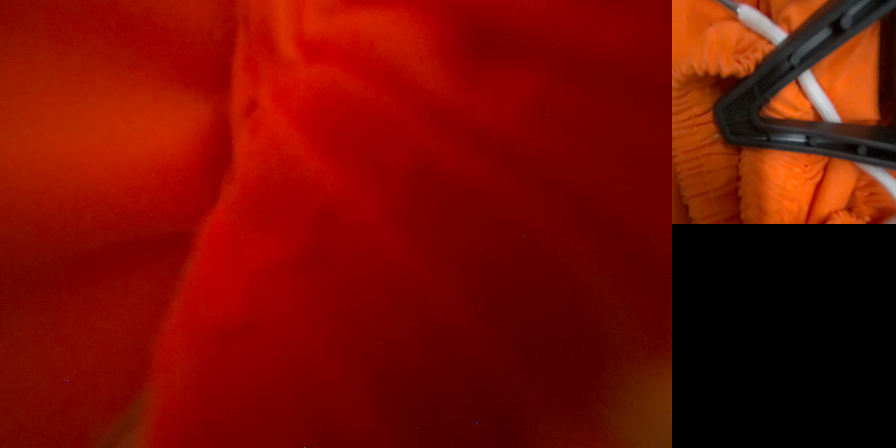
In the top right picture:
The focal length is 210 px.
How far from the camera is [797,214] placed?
2.92 inches

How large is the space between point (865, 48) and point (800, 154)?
0.124ft

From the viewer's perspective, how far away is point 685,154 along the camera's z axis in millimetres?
70

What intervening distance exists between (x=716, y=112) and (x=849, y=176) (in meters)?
0.05

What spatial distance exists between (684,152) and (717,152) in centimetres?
1.2

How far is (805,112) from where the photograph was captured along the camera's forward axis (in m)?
0.08

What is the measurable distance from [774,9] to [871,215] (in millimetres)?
85

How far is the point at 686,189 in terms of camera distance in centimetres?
6.9

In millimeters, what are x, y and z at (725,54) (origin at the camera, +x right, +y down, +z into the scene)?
(-18, -16, 66)

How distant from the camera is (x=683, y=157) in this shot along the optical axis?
2.75 inches

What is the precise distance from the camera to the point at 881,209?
0.295 ft

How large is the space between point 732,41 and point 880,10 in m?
0.04

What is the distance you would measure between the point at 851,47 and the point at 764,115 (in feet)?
0.11

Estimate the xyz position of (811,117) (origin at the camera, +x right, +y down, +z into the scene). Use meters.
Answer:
(0.009, 0.002, 0.077)

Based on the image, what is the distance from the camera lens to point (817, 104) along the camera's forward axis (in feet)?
0.24

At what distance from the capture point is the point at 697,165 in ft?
0.23

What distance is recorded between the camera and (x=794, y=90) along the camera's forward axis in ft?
0.24

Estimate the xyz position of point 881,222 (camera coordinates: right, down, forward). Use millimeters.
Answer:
(40, 43, 90)
